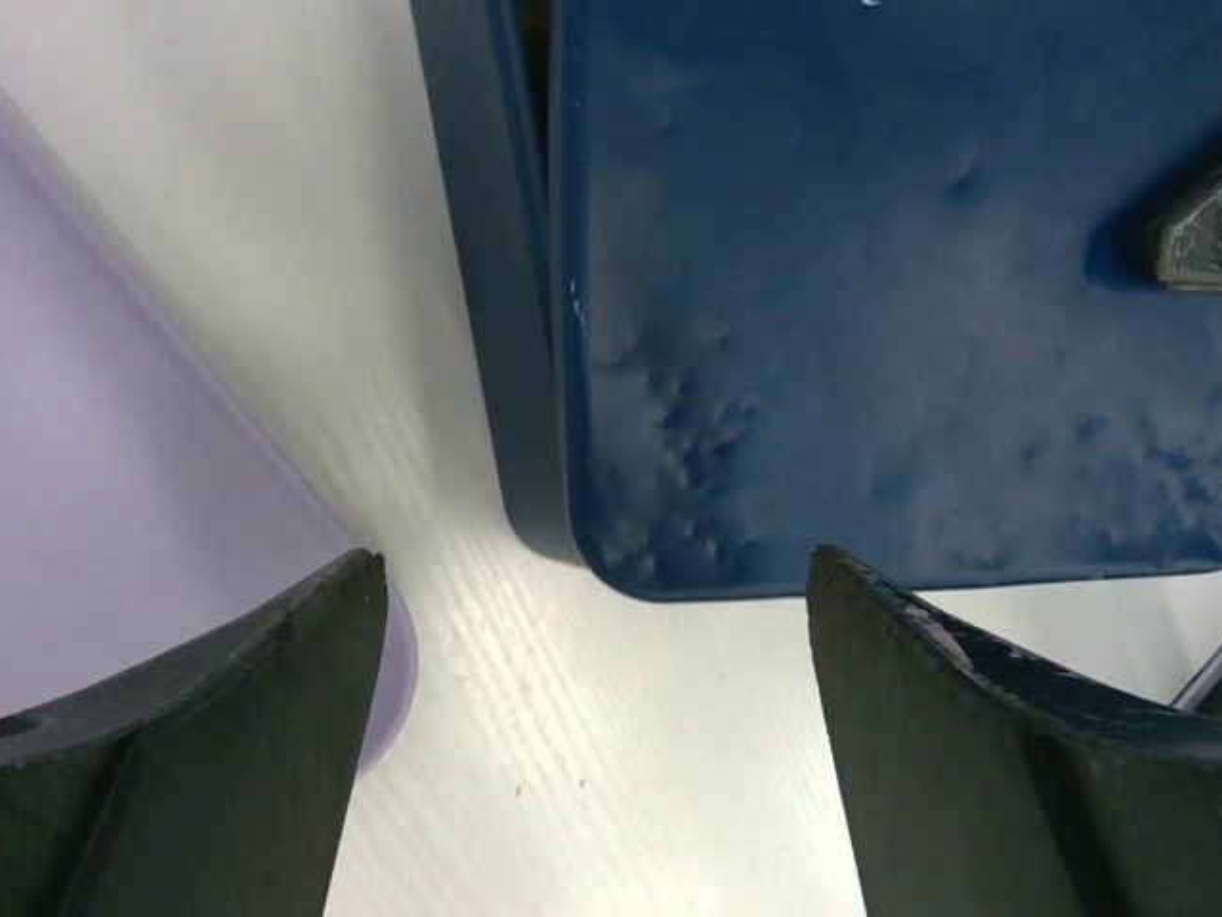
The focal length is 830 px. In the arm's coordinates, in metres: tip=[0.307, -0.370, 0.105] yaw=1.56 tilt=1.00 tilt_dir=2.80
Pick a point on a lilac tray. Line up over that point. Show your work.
Lilac tray: pixel (48, 511)
Going straight down, the gripper lands at: (452, 540)
Gap right in the image ≈ -0.095 m
Gap up in the image ≈ 0.010 m
Image right, in the arm's axes = (cos(yaw), sin(yaw)) = (cos(1.56), sin(1.56)) = (0.011, 1.000)
Image up, in the arm's axes = (-sin(yaw), cos(yaw)) = (-1.000, 0.011)
Move = gap right · image right + gap up · image up = -0.095 · (0.011, 1.000) + 0.010 · (-1.000, 0.011) = (-0.011, -0.095) m
Goal = tip + move = (0.307, -0.370) + (-0.011, -0.095) = (0.296, -0.465) m
Length of the move = √((-0.011)² + (-0.095)²) = 0.096 m
Lined up before the move (within 0.02 m)? 0.096 ≥ 0.02, so no
